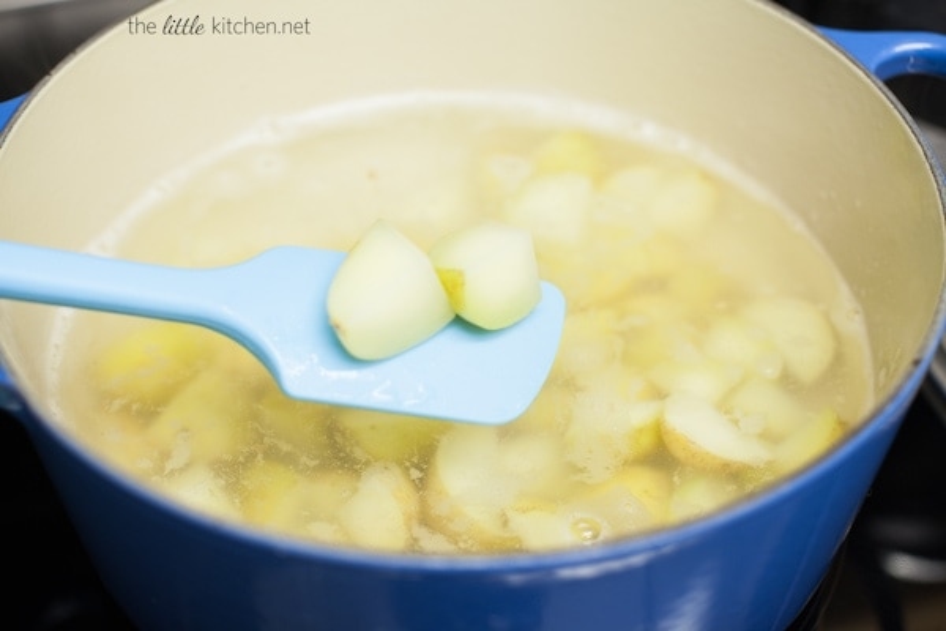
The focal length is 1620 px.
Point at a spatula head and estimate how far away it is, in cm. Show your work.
Position in the image: (410, 374)
Opposite edges: (237, 311), (543, 380)
Apparent size = √((543 − 237)² + (380 − 311)²) = 314 px
Actual size ≈ 8.7 cm
Distance from the camera = focal length × actual size ÷ apparent size = 1620 × 8.7 ÷ 314 = 44.9 cm
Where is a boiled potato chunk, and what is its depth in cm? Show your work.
Position in the image: (387, 295)
Opposite edges: (379, 358), (393, 227)
Apparent size = √((393 − 379)² + (358 − 227)²) = 132 px
Actual size ≈ 3.6 cm
Distance from the camera = focal length × actual size ÷ apparent size = 1620 × 3.6 ÷ 132 = 44.2 cm
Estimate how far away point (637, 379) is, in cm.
48.9
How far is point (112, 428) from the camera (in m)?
0.48
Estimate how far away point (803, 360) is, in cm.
50.6
